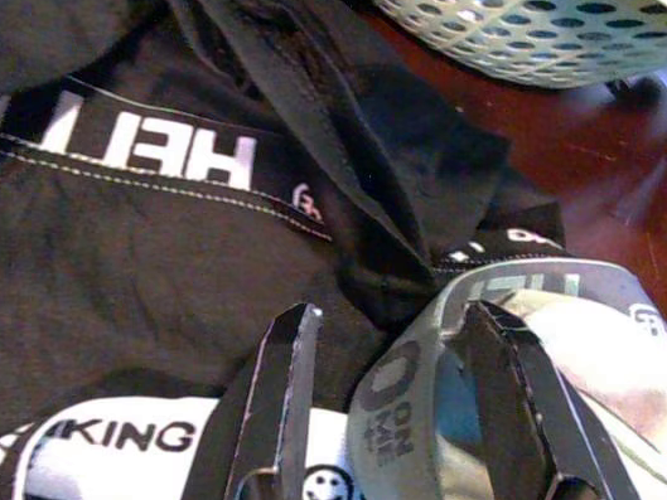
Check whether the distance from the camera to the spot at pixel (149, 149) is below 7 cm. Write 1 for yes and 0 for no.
0
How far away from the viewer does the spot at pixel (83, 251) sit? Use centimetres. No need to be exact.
about 12 cm
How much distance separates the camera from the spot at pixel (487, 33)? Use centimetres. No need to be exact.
about 18 cm
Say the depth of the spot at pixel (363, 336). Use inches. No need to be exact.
about 6 in
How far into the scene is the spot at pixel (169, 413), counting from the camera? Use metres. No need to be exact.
about 0.12 m
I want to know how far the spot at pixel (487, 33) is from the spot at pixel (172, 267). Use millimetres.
about 137 mm
